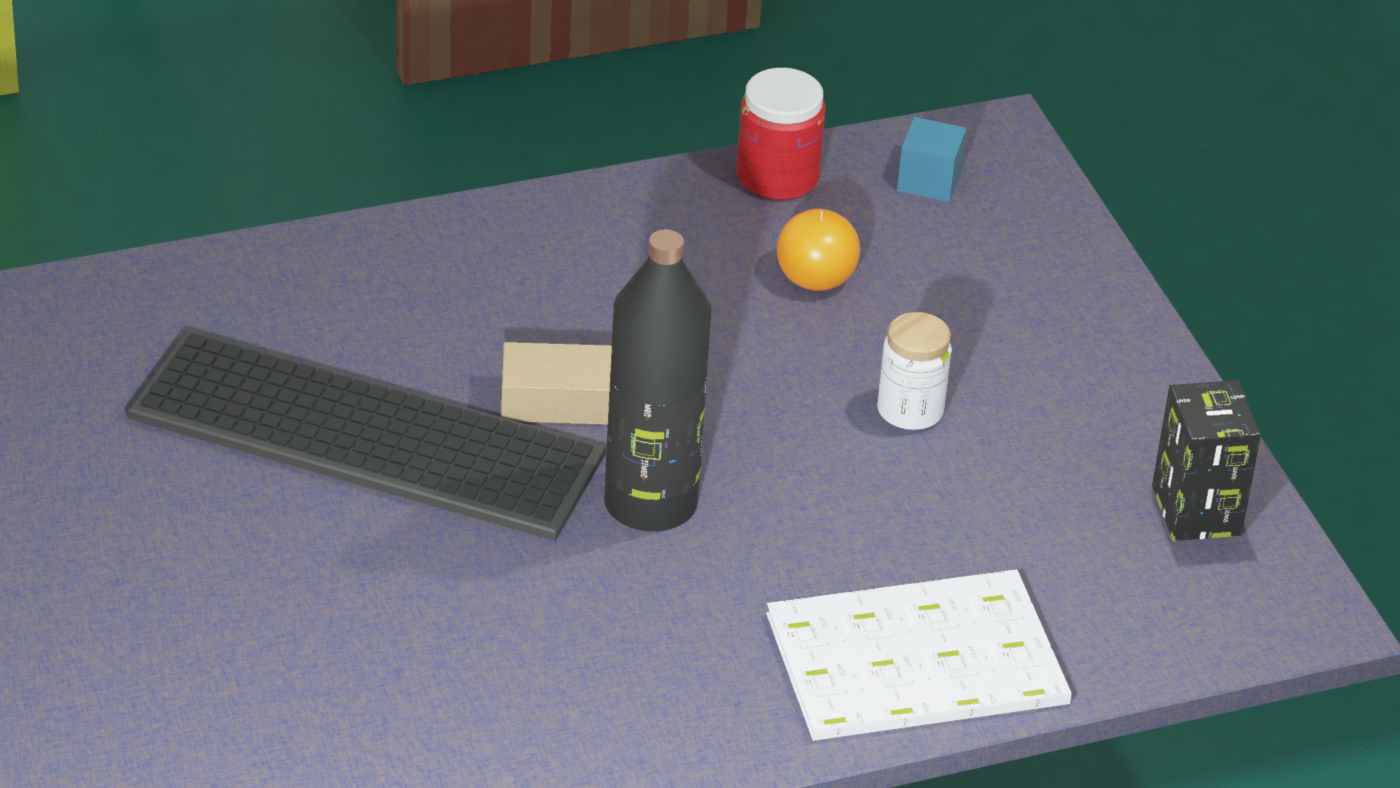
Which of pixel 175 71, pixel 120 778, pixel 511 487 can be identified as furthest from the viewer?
pixel 175 71

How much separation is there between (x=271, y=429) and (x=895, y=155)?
2.553ft

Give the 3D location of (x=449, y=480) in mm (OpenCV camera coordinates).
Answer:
(-233, 80, 3673)

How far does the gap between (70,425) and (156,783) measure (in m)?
0.474

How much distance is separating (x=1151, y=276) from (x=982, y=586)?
1.690ft

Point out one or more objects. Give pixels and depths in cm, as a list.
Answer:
- box [1206, 460]: 362.4 cm
- cube [931, 159]: 403.0 cm

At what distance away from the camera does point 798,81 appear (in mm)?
4011

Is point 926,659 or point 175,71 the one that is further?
point 175,71

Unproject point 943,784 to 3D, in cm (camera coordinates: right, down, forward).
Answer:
(27.4, 43.9, 444.3)

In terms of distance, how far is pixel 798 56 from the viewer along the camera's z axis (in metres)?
5.475

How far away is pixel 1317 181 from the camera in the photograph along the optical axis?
532.2 centimetres

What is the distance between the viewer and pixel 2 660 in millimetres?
3491

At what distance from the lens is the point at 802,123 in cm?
398.5

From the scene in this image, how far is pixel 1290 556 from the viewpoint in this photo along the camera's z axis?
3.680m

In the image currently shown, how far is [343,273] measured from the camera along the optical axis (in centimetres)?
392.0

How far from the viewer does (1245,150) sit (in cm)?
536.5

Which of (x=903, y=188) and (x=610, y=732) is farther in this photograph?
(x=903, y=188)

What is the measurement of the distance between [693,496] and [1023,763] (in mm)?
950
